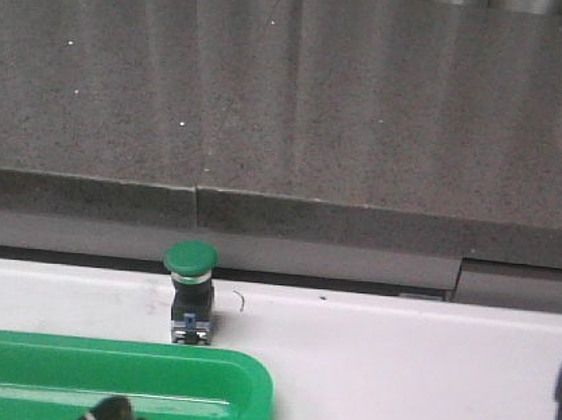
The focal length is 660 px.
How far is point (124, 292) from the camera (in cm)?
55.7
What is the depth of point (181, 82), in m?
0.692
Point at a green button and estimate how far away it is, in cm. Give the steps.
Position in the image: (192, 259)
Edges: (165, 259), (216, 259)
Apparent size = 216 - 165 = 51 px
Real size ≈ 3.6 cm
Depth = focal length * real size / apparent size = 660 * 3.6 / 51 = 46.6 cm
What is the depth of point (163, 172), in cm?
54.0
